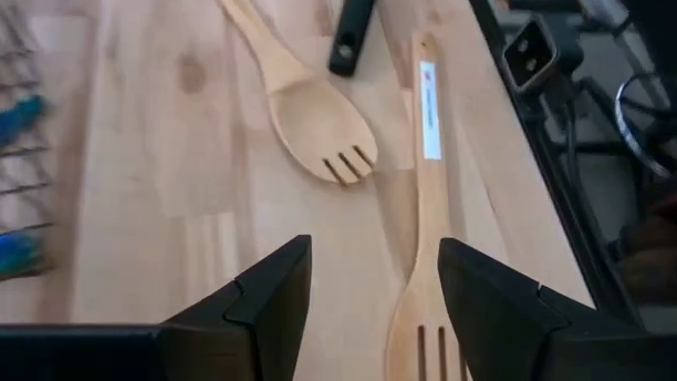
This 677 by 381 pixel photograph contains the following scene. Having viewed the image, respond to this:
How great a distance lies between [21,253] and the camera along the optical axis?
19.7 cm

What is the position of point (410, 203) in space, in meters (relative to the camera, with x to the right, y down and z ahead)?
(0.051, 0.009, 0.249)

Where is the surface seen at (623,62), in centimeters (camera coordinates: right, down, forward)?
(111.6, -50.0, 137.2)

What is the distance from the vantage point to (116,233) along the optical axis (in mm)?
214

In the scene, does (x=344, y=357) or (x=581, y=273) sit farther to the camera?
(x=581, y=273)

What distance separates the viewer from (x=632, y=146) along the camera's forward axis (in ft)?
4.54

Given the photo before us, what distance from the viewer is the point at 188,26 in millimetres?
287

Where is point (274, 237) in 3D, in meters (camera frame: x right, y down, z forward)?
(-0.040, 0.030, 0.226)

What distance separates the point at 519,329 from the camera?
65mm

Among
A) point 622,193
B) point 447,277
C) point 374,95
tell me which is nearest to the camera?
point 447,277

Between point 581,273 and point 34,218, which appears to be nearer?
point 34,218

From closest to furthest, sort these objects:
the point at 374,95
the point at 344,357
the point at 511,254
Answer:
the point at 344,357, the point at 511,254, the point at 374,95

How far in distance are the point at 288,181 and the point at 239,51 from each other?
11.9 cm

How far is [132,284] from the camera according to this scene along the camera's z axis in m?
0.20

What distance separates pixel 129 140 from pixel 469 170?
0.788 ft

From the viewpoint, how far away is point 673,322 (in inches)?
9.34

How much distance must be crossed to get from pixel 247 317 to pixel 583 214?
283 mm

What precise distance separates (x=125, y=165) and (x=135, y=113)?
0.133 feet

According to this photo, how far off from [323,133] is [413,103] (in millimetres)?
82

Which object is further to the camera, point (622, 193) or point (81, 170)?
point (622, 193)

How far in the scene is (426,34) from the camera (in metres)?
0.31

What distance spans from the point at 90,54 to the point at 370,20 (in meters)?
0.21

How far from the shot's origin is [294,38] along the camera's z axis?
0.30m
